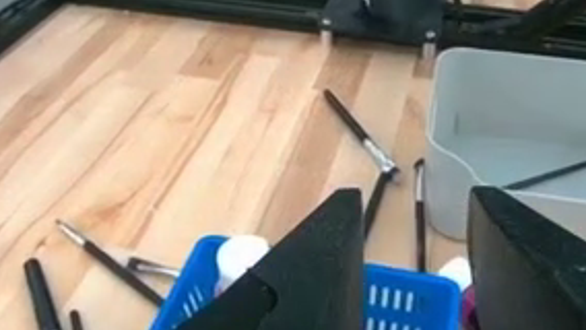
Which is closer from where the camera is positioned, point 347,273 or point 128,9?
point 347,273

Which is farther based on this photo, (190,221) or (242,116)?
(242,116)

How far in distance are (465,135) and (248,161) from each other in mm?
183

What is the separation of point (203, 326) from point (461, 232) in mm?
420

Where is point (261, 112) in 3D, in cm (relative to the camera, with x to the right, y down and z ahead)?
(-2.7, -4.8, 60.1)

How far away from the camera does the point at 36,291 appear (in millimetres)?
445

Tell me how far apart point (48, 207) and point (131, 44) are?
239 mm

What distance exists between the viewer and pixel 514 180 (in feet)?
1.689

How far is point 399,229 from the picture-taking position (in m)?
0.485

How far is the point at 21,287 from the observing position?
1.502 feet

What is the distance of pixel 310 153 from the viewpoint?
0.555 metres

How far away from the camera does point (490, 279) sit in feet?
0.302

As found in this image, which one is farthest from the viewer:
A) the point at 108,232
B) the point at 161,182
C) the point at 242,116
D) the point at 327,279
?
the point at 242,116

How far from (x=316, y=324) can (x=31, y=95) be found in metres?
0.618

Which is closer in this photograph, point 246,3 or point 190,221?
point 190,221

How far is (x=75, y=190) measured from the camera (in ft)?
1.734

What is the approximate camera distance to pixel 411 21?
1.157 ft

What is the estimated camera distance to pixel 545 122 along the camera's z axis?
536mm

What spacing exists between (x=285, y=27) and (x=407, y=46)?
5.23 inches

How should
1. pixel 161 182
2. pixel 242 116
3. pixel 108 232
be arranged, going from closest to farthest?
pixel 108 232, pixel 161 182, pixel 242 116

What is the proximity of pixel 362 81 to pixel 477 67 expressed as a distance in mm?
143

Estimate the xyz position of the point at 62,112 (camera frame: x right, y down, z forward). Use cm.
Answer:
(-20.0, -4.8, 60.9)

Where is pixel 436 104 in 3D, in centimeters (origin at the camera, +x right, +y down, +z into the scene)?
(10.8, -4.6, 49.3)
